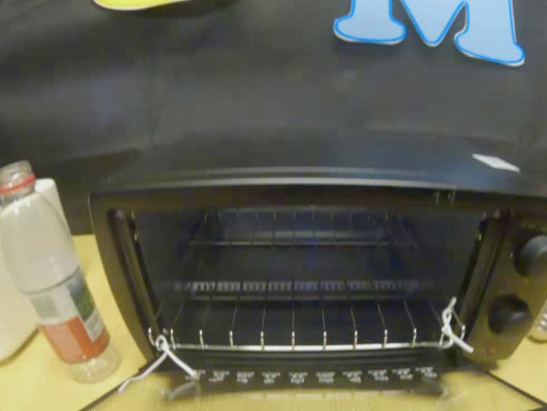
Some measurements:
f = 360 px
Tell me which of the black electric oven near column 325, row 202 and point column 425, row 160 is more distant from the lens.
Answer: Point column 425, row 160 sits farther back.
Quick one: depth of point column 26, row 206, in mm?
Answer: Maybe 223 millimetres.
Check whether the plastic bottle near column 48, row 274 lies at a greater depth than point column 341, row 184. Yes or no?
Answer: Yes.
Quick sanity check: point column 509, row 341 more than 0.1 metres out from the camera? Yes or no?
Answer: Yes.
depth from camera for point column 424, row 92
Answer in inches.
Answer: That's 20.3 inches.
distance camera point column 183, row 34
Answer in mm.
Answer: Maybe 492 millimetres.
